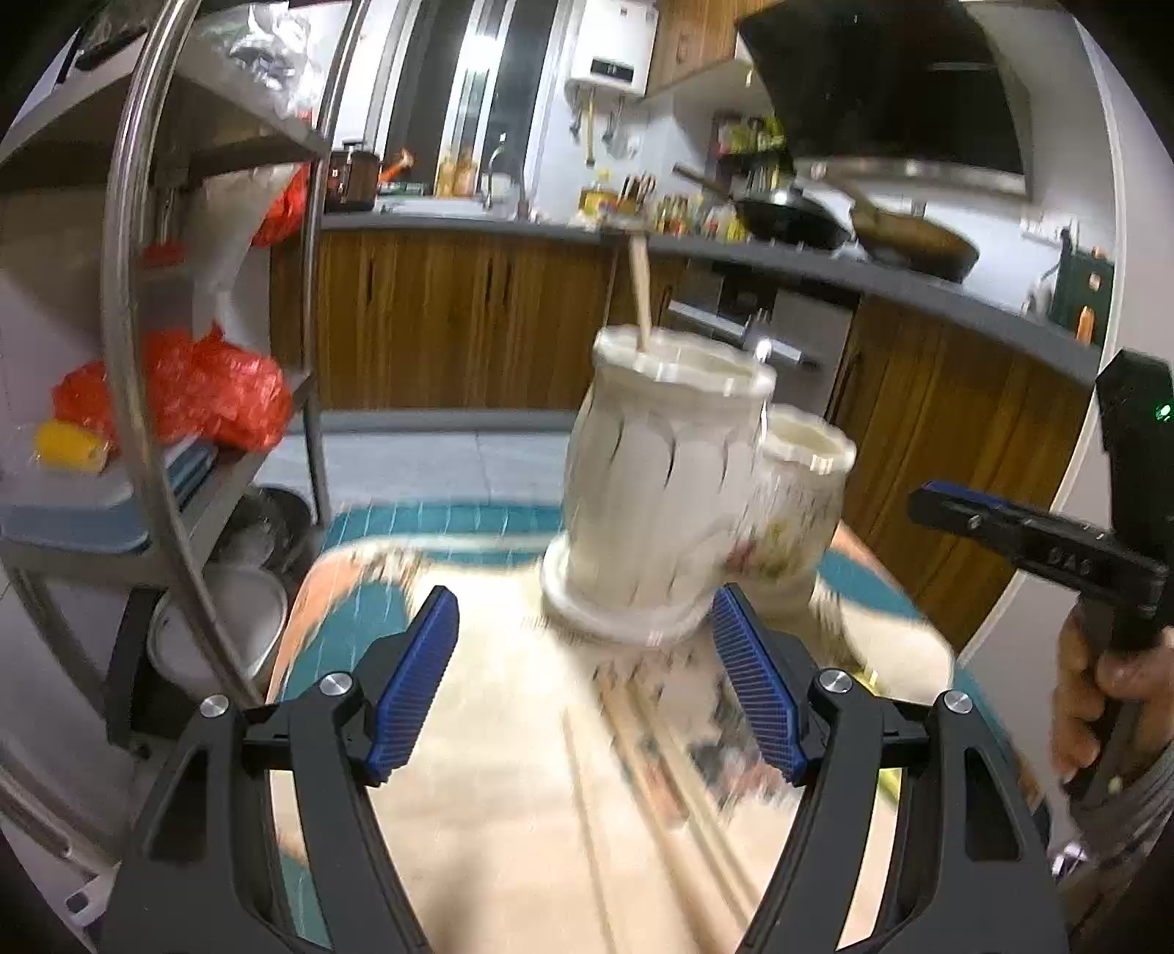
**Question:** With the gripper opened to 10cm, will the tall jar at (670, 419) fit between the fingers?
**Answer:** Yes.

